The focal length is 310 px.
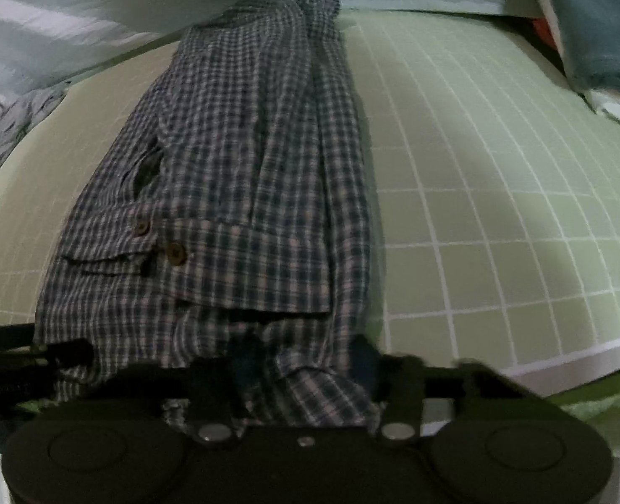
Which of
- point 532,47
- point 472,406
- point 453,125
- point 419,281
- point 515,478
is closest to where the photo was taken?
point 515,478

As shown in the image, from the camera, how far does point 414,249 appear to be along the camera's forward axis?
198 millimetres

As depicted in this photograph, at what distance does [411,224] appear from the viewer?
208mm

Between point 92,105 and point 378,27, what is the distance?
0.492m

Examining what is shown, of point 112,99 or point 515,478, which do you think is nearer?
point 515,478

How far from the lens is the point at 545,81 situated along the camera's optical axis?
302mm

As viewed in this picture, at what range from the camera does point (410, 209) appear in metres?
0.214

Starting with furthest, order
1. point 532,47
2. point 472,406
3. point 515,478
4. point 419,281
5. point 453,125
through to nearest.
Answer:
point 532,47, point 453,125, point 419,281, point 472,406, point 515,478

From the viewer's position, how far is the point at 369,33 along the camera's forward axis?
1.253 feet

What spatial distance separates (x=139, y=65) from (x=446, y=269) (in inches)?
24.02

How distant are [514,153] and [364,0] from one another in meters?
0.423

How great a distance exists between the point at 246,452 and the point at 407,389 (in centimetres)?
4.3

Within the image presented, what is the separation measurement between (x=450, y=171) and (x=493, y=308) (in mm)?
115

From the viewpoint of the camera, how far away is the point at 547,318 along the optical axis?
0.157m

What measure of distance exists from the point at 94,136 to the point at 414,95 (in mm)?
411

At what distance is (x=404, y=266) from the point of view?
193 millimetres

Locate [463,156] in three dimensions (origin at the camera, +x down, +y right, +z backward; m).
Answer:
(-0.082, 0.130, -0.233)

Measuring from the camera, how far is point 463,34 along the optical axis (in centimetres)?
38.1

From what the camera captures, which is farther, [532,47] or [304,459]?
[532,47]

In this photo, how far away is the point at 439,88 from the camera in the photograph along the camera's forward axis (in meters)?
0.288

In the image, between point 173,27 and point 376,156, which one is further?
point 173,27

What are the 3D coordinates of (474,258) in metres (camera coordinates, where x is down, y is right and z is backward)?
(0.004, 0.110, -0.189)

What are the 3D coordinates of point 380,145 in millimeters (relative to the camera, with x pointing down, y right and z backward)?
(-90, 59, -248)
